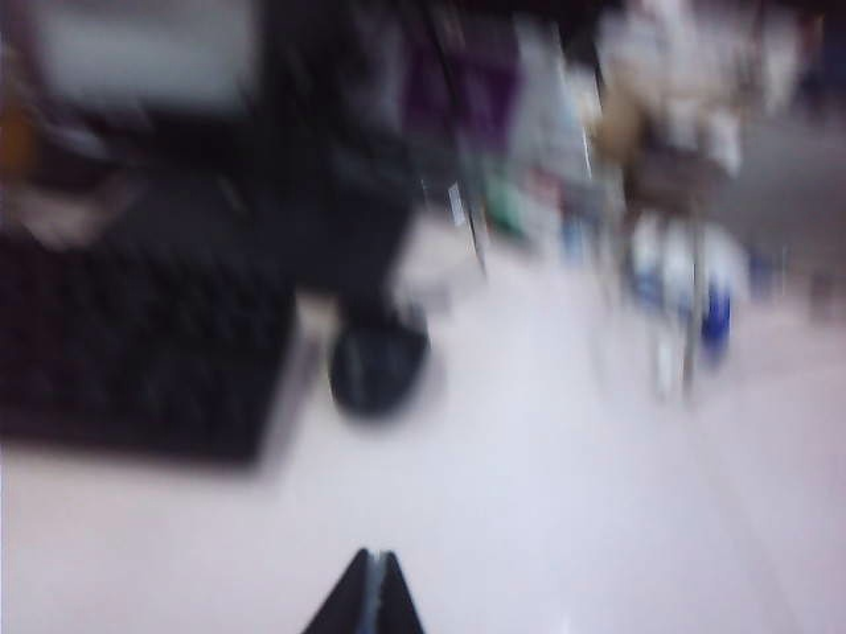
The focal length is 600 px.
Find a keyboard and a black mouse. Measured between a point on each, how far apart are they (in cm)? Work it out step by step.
Keyboard: at (127, 350), depth ≈ 31.5 cm
Black mouse: at (377, 369), depth ≈ 35.5 cm
Difference across the image ≈ 12.7 cm
Depth difference = 35.5 − 31.5 = 4.0 cm
Straight-line distance = √(difference across the image² + depth difference²) = √(12.7² + 4.0²) = 13.3 cm
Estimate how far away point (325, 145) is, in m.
0.54
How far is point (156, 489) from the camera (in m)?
0.29
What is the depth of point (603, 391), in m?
0.44
